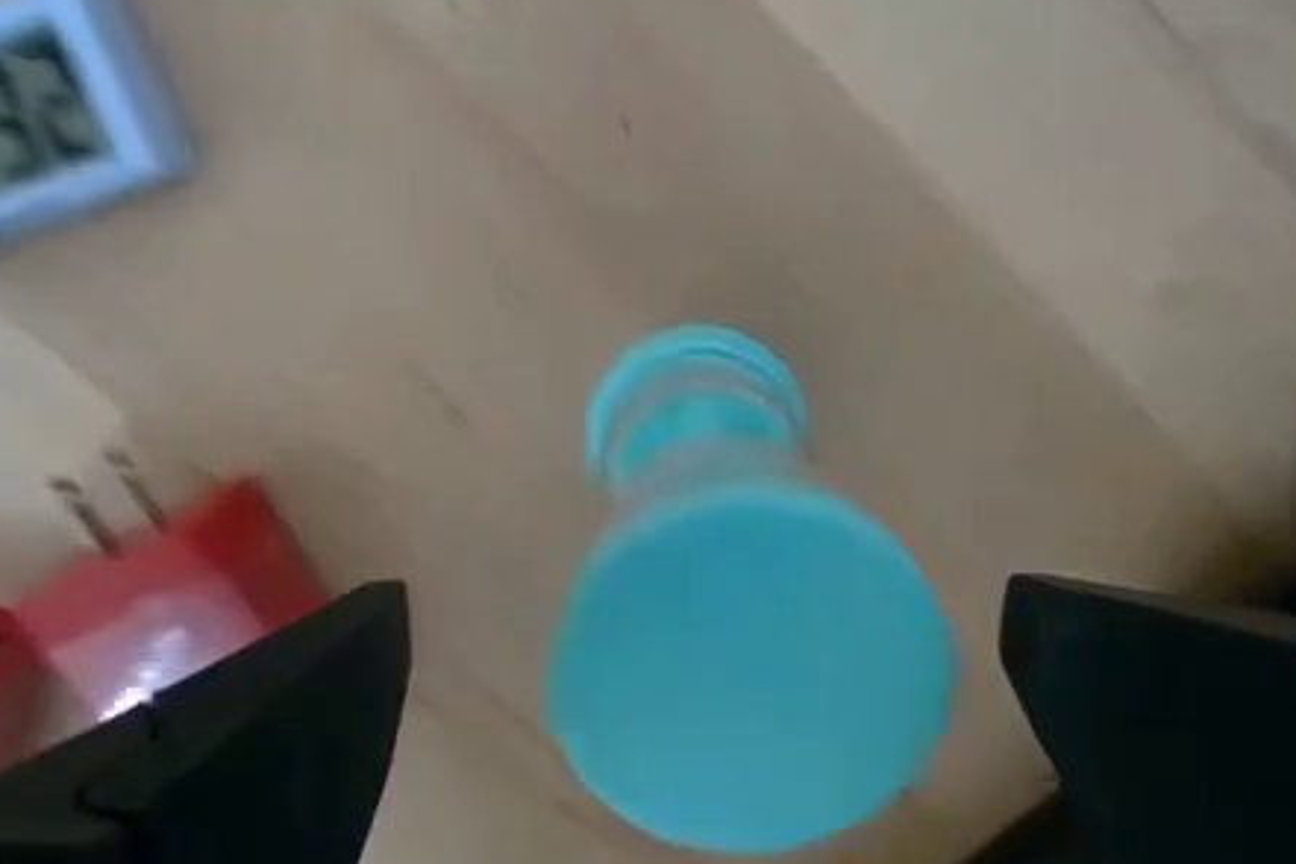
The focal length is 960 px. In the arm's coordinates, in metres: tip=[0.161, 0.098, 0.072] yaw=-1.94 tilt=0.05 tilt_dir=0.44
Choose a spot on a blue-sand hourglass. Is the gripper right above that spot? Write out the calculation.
Blue-sand hourglass: pixel (753, 645)
Going straight down, the gripper lands at: (720, 624)
Error right in the picture ~ 0.002 m
Error up in the picture ~ 0.008 m (as if seen from straight overhead; perspective puts the point's pixel below the landing spot)
Picture right, in the arm's axes = (cos(yaw), sin(yaw)) = (cos(-1.94), sin(-1.94)) = (-0.361, -0.933)
Picture up, in the arm's axes = (-sin(yaw), cos(yaw)) = (0.933, -0.361)
Move = error right * picture right + error up * picture up = 0.002 * (-0.361, -0.933) + 0.008 * (0.933, -0.361) = (0.007, -0.005) m
Goal = tip + move = (0.161, 0.098) + (0.007, -0.005) = (0.168, 0.093) m
Distance to move = sqrt(0.007**2 + (-0.005)**2) = 0.009 m
Lined up (within 0.02 m)? 0.009 < 0.02, so yes
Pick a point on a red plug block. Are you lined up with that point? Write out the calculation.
Red plug block: pixel (183, 592)
Going straight down, the gripper lands at: (720, 624)
Error right in the picture ~ -0.096 m
Error up in the picture ~ -0.027 m (as if seen from straight overhead; perspective puts the point's pixel above the landing spot)
Picture right, in the arm's axes = (cos(yaw), sin(yaw)) = (cos(-1.94), sin(-1.94)) = (-0.361, -0.933)
Picture up, in the arm's axes = (-sin(yaw), cos(yaw)) = (0.933, -0.361)
Move = error right * picture right + error up * picture up = -0.096 * (-0.361, -0.933) + (-0.027) * (0.933, -0.361) = (0.009, 0.099) m
Goal = tip + move = (0.161, 0.098) + (0.009, 0.099) = (0.170, 0.197) m
Distance to move = sqrt(0.009**2 + 0.099**2) = 0.099 m
Lined up (within 0.02 m)? 0.099 >= 0.02, so no
